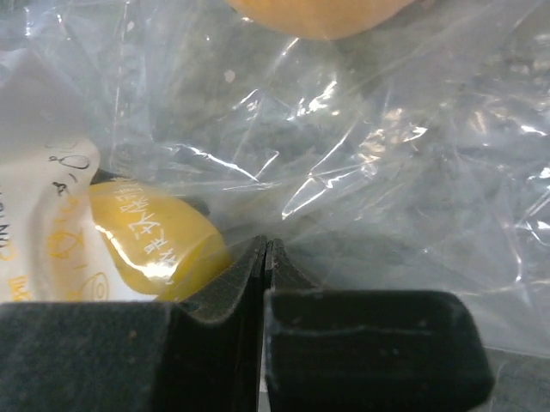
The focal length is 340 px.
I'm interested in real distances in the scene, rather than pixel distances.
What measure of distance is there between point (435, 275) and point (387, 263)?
1.7cm

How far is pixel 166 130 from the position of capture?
0.21m

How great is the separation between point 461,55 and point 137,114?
199 mm

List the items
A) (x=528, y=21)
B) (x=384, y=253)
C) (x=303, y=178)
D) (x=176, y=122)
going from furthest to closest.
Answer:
(x=176, y=122)
(x=303, y=178)
(x=384, y=253)
(x=528, y=21)

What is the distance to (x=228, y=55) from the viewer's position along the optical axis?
0.17m

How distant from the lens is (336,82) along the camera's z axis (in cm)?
13.8

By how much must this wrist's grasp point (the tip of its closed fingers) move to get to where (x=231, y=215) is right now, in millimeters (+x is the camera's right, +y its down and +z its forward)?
(-23, -10, 27)

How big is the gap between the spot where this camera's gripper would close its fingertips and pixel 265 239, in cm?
1.1

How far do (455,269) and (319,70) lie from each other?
9.4 cm

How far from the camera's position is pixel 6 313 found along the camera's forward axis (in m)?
0.03

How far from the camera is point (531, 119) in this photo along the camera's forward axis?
10.0 cm

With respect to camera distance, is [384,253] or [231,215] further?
[231,215]

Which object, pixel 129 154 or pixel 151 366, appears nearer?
pixel 151 366

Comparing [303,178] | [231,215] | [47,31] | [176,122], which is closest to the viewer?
[303,178]

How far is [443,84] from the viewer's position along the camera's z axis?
0.11 metres

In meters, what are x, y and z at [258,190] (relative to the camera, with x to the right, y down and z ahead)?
(-0.011, -0.006, 0.166)

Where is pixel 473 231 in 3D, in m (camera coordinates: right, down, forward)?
(0.063, 0.009, 0.110)

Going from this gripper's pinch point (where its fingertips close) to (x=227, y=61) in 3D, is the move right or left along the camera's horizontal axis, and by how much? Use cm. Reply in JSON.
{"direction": "left", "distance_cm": 2.5}

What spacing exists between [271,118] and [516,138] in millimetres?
98

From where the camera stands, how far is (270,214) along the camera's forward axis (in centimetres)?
16.2

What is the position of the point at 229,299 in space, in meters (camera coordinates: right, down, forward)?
(-0.012, 0.023, 0.080)

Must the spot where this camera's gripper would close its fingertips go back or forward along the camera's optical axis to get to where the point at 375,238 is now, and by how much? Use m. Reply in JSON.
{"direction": "back", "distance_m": 0.019}

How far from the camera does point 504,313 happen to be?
10.5cm

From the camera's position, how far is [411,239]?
0.401 ft

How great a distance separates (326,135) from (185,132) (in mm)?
95

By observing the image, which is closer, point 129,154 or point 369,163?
point 369,163
